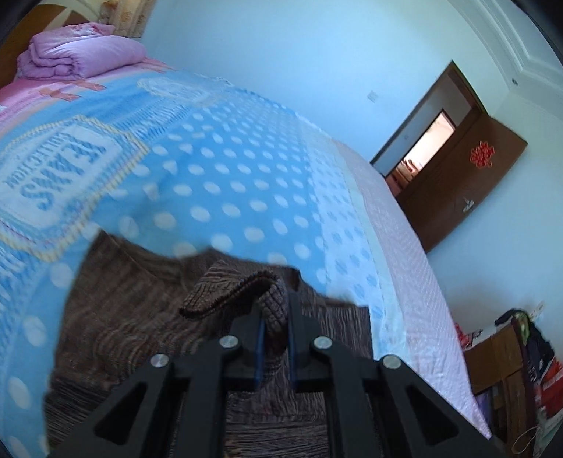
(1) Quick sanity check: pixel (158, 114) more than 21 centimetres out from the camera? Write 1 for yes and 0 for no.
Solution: 1
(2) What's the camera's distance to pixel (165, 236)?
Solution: approximately 26.5 centimetres
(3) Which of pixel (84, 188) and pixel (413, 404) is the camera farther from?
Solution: pixel (84, 188)
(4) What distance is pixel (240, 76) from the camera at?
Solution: approximately 164.6 centimetres
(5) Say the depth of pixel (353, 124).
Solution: approximately 197.6 centimetres
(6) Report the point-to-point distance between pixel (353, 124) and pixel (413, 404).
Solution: approximately 231.6 centimetres
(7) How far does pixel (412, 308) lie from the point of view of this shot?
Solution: approximately 45.4 centimetres
